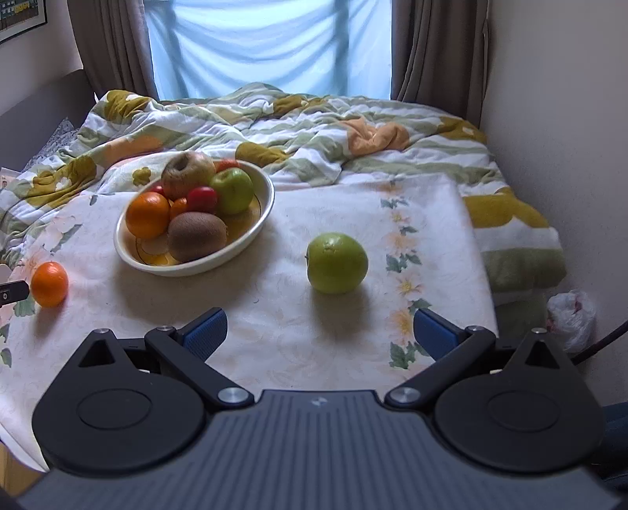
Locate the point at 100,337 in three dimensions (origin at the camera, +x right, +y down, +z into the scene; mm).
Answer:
(-70, 31, 71)

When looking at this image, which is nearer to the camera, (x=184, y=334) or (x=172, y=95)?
(x=184, y=334)

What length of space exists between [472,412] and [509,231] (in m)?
0.501

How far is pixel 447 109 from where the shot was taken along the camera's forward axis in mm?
1221

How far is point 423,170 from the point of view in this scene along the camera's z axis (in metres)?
0.750

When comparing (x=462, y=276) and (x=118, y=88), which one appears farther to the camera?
(x=118, y=88)

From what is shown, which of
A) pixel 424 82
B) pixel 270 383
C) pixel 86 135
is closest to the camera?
pixel 270 383

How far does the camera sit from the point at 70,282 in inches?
10.63

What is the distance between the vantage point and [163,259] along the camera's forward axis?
289mm

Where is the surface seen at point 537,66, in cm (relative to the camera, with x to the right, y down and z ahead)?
(70.5, -56.1, 60.6)

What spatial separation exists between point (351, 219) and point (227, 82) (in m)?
1.444

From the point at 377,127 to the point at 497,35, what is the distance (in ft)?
2.363

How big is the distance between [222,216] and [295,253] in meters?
0.103

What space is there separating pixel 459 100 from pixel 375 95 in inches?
17.77

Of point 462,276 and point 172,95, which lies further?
point 172,95

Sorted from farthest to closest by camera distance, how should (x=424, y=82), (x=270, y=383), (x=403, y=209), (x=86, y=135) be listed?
(x=424, y=82)
(x=86, y=135)
(x=403, y=209)
(x=270, y=383)

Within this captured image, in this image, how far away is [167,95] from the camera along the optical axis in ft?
4.638

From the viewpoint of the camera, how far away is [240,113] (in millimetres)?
1013

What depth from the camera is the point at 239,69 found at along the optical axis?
52.38 inches

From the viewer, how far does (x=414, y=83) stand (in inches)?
45.81

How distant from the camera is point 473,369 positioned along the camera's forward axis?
0.225 ft

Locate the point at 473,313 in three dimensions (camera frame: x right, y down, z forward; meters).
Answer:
(0.139, 0.064, 0.229)

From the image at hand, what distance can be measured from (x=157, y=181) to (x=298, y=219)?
0.677 feet
